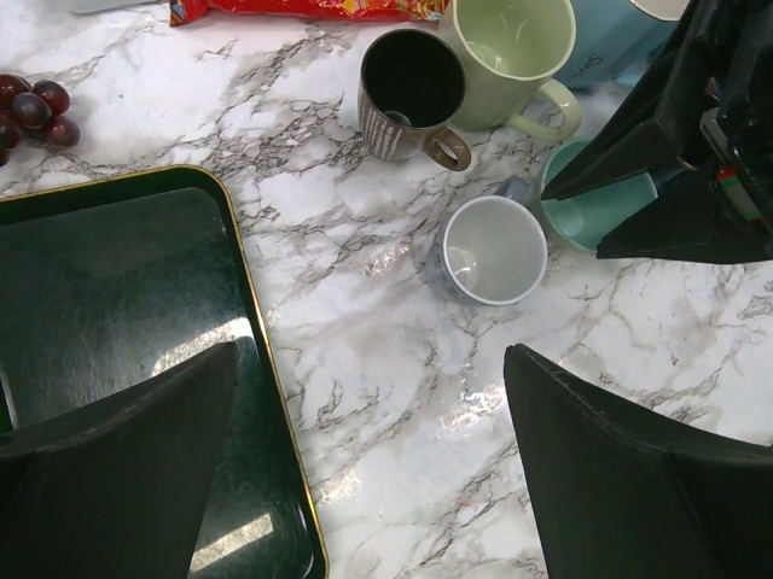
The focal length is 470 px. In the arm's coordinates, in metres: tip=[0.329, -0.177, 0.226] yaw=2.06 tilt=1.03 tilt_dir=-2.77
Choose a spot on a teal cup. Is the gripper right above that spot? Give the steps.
Teal cup: at (588, 208)
Where the gripper would land: (328, 360)
Offset right in the image ≈ 0.212 m
Offset up in the image ≈ 0.125 m
Image right, in the arm's axes = (cos(yaw), sin(yaw)) = (cos(2.06), sin(2.06)) = (-0.470, 0.883)
Image up, in the arm's axes = (-sin(yaw), cos(yaw)) = (-0.883, -0.470)
Move = offset right * image right + offset up * image up = 0.212 * (-0.470, 0.883) + 0.125 * (-0.883, -0.470) = (-0.210, 0.128) m
Goal = tip + move = (0.329, -0.177) + (-0.210, 0.128) = (0.119, -0.049) m
Length of the move = sqrt((-0.210)^2 + 0.128^2) = 0.246 m
Lined up (within 0.02 m)? 0.246 >= 0.02, so no
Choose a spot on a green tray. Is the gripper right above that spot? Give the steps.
Green tray: at (109, 290)
Where the gripper would land: (328, 360)
Offset right in the image ≈ -0.152 m
Offset up in the image ≈ 0.048 m
Image right, in the arm's axes = (cos(yaw), sin(yaw)) = (cos(2.06), sin(2.06)) = (-0.470, 0.883)
Image up, in the arm's axes = (-sin(yaw), cos(yaw)) = (-0.883, -0.470)
Move = offset right * image right + offset up * image up = -0.152 * (-0.470, 0.883) + 0.048 * (-0.883, -0.470) = (0.029, -0.157) m
Goal = tip + move = (0.329, -0.177) + (0.029, -0.157) = (0.358, -0.334) m
Length of the move = sqrt(0.029^2 + (-0.157)^2) = 0.160 m
Lined up (within 0.02 m)? 0.160 >= 0.02, so no
